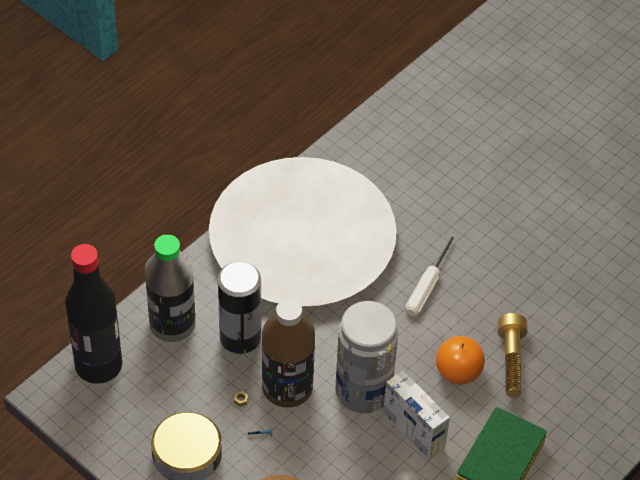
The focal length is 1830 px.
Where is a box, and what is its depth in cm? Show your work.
Position in the image: (416, 415)
Edges: (386, 385), (445, 445)
Size in pixels = √((445 - 386)² + (445 - 385)²) = 84 px
Actual size ≈ 10.3 cm
Distance from the camera = focal length × actual size / size in pixels = 1830 × 10.3 / 84 = 224.4 cm
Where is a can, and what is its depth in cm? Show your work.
Position in the image: (186, 447)
Edges: (151, 446), (221, 446)
Size in pixels = 221 - 151 = 70 px
Actual size ≈ 8.4 cm
Distance from the camera = focal length × actual size / size in pixels = 1830 × 8.4 / 70 = 219.6 cm
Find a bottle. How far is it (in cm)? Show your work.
Position in the image: (170, 291)
Edges: (146, 290), (193, 286)
Size in pixels = √((193 - 146)² + (290 - 286)²) = 47 px
Actual size ≈ 5.8 cm
Distance from the camera = focal length × actual size / size in pixels = 1830 × 5.8 / 47 = 225.8 cm
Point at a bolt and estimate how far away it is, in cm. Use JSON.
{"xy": [512, 336], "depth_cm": 231.5}
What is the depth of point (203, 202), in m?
3.246
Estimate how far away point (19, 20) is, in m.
3.500
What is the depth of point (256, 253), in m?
2.414
